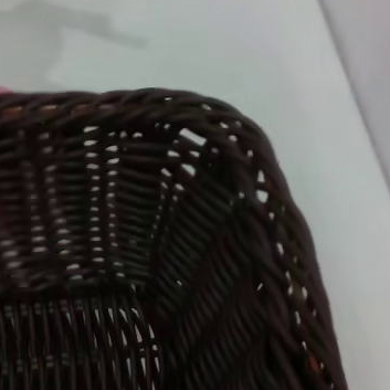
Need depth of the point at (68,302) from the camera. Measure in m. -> about 0.321 meters
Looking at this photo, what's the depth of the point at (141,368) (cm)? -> about 31.3 centimeters
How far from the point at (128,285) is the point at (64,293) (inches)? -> about 1.3 inches
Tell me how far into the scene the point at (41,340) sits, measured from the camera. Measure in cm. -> about 30.8 centimeters
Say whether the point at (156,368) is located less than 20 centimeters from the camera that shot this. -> no
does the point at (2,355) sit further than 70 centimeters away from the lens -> no
